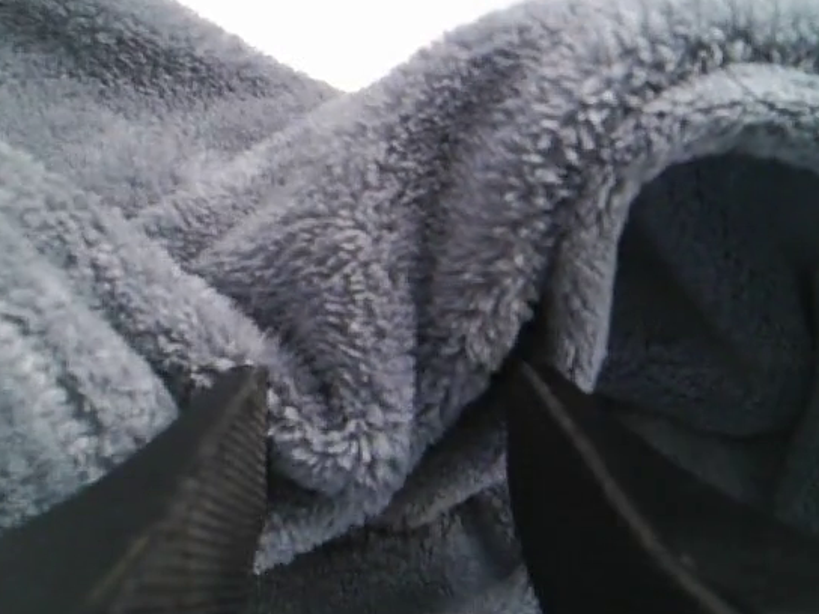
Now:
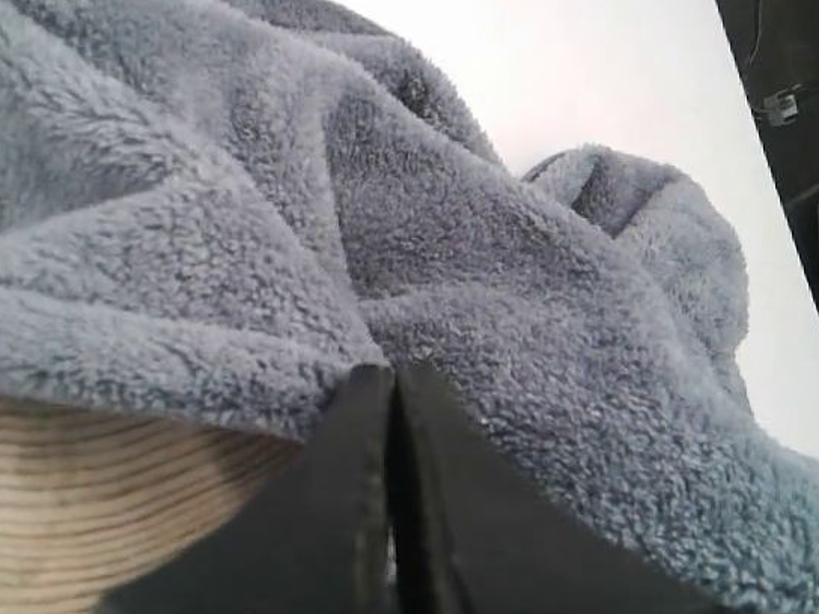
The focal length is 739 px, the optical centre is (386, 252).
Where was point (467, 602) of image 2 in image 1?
on the gripper
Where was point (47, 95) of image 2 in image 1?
out of view
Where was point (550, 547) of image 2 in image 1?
on the gripper
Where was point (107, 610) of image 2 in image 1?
on the gripper
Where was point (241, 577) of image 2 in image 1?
on the gripper
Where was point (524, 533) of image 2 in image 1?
on the gripper
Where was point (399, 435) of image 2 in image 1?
on the gripper
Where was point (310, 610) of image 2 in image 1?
on the gripper
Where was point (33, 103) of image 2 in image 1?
out of view
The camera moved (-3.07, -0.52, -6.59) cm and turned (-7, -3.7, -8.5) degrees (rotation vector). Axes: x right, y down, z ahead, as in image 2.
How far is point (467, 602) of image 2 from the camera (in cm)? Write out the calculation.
Match in image 1: it moves with the camera, so can't triangulate
Depth ≈ 5.4 cm
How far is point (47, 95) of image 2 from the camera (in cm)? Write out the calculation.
Match in image 1: out of view, so can't triangulate
Depth ≈ 14.9 cm
